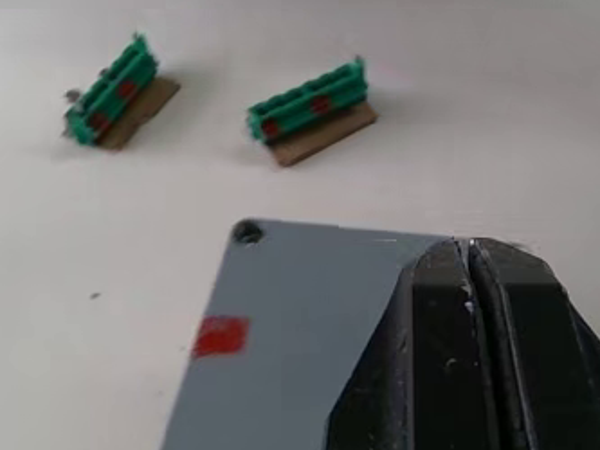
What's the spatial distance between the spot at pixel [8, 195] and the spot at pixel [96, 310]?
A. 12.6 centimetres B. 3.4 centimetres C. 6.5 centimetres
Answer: C
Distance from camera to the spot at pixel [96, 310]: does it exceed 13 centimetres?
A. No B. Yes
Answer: B
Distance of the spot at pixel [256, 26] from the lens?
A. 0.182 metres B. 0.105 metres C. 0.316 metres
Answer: C
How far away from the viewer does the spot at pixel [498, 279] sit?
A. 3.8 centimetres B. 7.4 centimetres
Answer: B
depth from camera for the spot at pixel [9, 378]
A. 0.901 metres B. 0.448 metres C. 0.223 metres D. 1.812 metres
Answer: C
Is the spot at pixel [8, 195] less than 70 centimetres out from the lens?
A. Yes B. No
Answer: A
